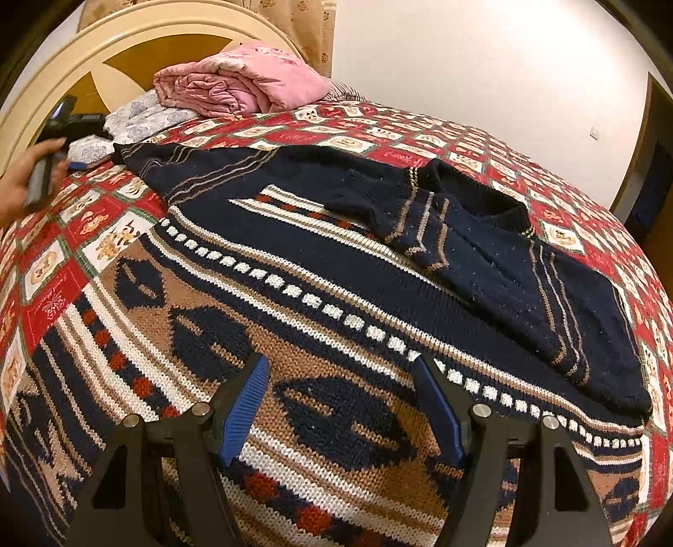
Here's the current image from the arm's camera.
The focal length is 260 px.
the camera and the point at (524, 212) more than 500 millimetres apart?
no

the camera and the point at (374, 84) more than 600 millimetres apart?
yes

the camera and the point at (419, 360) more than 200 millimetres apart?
no

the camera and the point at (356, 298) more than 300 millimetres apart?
no

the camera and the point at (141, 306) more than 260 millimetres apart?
no

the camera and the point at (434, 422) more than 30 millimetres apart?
yes

